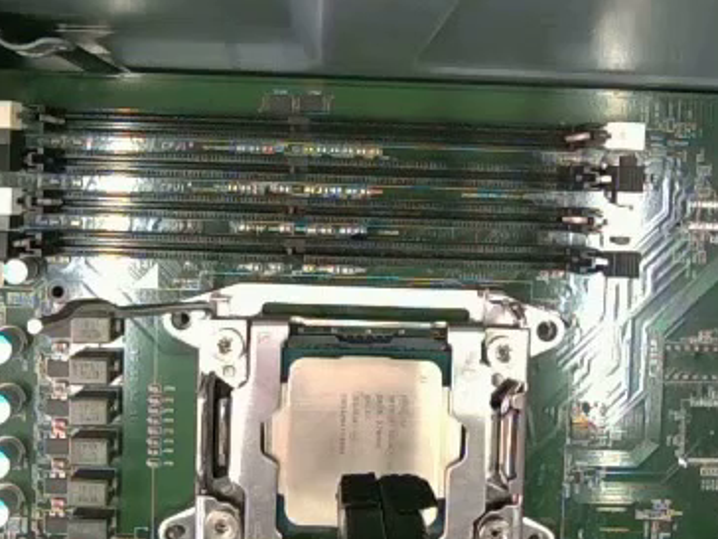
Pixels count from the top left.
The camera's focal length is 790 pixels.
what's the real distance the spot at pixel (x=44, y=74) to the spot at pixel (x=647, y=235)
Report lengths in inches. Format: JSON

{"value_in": 6.3}

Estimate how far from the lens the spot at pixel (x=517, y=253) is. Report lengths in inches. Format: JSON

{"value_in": 8.0}

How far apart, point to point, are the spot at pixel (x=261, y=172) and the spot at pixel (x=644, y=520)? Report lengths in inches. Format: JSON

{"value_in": 5.3}

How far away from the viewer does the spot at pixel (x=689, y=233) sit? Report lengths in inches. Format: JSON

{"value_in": 8.1}

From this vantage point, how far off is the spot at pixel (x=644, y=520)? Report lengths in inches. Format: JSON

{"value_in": 8.4}

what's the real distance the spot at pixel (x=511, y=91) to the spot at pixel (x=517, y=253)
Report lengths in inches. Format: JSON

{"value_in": 1.6}

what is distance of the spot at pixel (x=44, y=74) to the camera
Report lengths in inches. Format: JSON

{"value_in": 7.6}

